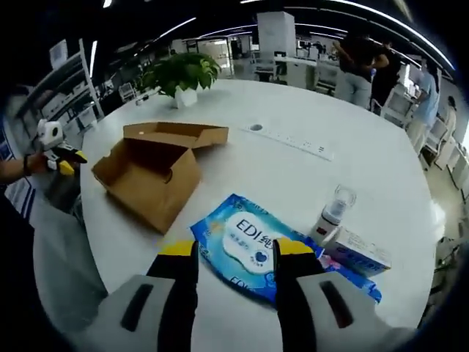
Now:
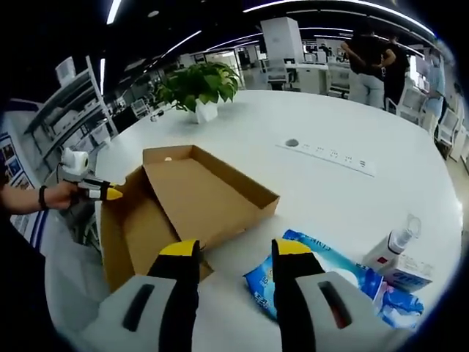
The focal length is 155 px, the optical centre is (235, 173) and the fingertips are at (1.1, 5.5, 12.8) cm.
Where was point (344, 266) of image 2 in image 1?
[279, 230]
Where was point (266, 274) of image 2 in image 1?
[209, 227]
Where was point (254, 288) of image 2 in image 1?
[198, 239]
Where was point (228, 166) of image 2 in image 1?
[190, 137]
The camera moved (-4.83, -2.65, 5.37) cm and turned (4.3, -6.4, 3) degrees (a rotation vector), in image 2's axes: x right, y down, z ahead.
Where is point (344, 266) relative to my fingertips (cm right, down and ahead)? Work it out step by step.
Same point in image 1: (279, 230)
Lens distortion: too large to triangulate
Depth ≈ 13.3 cm
Right of the camera ≈ 13.8 cm
Down from the camera ≈ 11.8 cm
From the fingertips = (right, down, depth) - fingertips = (13.8, 11.8, 13.3) - (1.1, 5.5, 12.8) = (12.7, 6.3, 0.5) cm
If I closed now, would that point be between the fingertips? no
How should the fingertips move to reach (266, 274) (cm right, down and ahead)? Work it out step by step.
Same point in image 1: (209, 227)
Lens distortion: too large to triangulate
Depth ≈ 15.8 cm
Right of the camera ≈ 3.8 cm
Down from the camera ≈ 12.4 cm
From the fingertips = (right, down, depth) - fingertips = (3.8, 12.4, 15.8) - (1.1, 5.5, 12.8) = (2.7, 6.9, 3.0) cm
If I closed now, would that point be between the fingertips? no
